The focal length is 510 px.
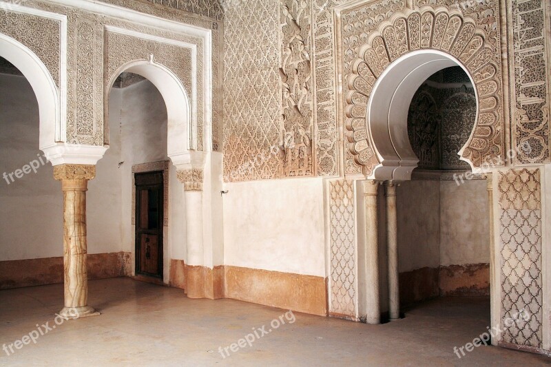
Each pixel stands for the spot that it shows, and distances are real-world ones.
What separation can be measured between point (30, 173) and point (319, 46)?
5.42 meters

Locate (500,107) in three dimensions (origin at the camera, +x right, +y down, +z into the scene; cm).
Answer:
(194, -66, 445)

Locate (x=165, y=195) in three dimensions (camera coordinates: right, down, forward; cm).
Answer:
(-183, 19, 856)

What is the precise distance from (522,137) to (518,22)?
3.22 feet

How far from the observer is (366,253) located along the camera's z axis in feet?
18.3

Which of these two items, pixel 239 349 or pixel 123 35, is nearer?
pixel 239 349

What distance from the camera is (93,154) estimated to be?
6.08m

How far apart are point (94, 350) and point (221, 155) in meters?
3.29

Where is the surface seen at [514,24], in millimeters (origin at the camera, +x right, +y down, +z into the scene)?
(2043, -1358, 4395)

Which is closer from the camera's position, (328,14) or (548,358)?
(548,358)

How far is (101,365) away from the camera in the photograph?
4340mm

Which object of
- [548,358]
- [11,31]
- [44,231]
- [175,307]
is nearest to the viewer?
[548,358]

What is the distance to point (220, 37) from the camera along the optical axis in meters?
7.30

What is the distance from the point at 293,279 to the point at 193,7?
3865 mm

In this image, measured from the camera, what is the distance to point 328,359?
4.36 meters

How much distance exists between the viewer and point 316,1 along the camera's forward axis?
6.00 m

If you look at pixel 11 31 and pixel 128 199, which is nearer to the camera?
pixel 11 31

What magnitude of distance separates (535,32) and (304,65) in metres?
2.59

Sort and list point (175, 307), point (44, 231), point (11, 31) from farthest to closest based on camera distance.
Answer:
point (44, 231) → point (175, 307) → point (11, 31)

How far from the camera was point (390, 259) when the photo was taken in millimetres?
5816

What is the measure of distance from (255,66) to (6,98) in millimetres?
4451

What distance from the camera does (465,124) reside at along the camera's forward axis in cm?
705

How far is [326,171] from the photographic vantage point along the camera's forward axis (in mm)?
5828
